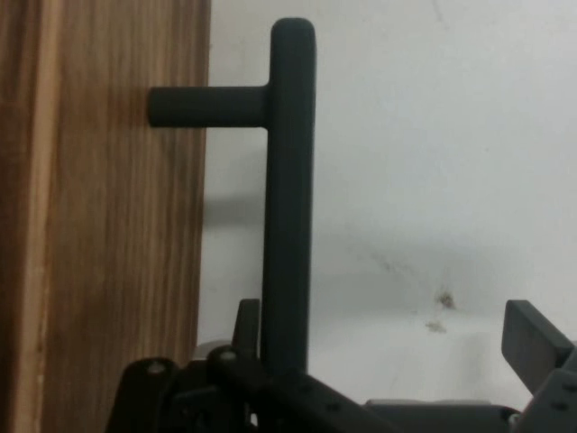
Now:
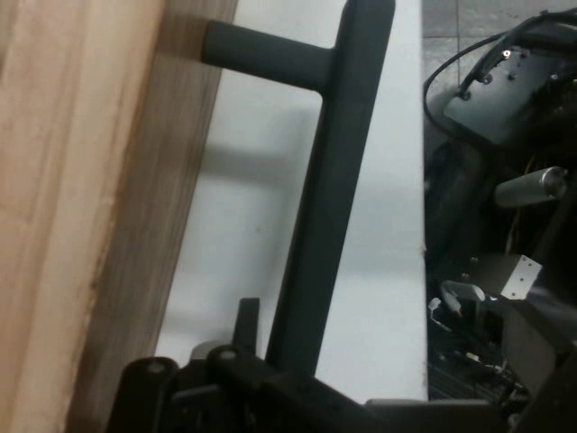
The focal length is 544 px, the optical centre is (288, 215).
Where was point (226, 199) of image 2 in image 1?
out of view
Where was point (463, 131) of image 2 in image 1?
out of view
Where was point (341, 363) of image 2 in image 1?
out of view
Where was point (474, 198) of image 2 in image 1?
out of view
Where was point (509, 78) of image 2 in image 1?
out of view
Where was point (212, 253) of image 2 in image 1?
out of view
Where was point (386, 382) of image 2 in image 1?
out of view
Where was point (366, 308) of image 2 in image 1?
out of view
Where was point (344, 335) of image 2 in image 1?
out of view
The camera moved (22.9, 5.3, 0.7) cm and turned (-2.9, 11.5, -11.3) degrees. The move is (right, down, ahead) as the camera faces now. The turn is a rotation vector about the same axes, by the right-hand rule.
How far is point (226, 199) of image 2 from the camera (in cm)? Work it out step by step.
Same point in image 1: out of view, so can't triangulate
Estimated depth ≈ 24.4 cm
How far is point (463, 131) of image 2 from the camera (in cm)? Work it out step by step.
Same point in image 1: out of view, so can't triangulate
Estimated depth ≈ 69.6 cm
